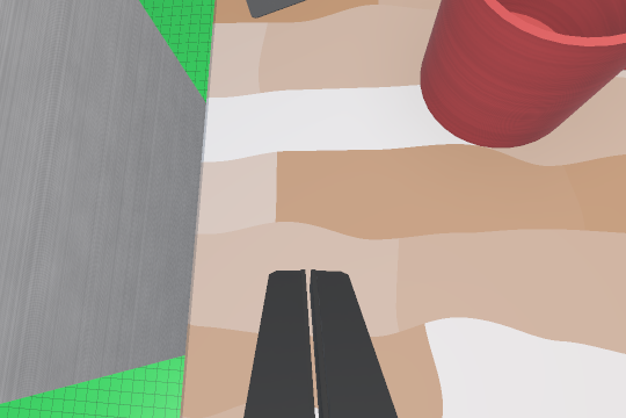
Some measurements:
Give me the depth of the mug.
A) 0.09 m
B) 0.16 m
B)
Tool tip moves 0.1 m along its heading. Still short of the surface at (530,404) afterwards?
A) No
B) Yes
A)
How far apart are the fingertips and the surface at (405,287)?
A) 0.30 m
B) 0.15 m
B)
Project the fingertip-to-surface at (531,142) vector onto the approach axis: how long is it?
A) 0.13 m
B) 0.23 m
A)
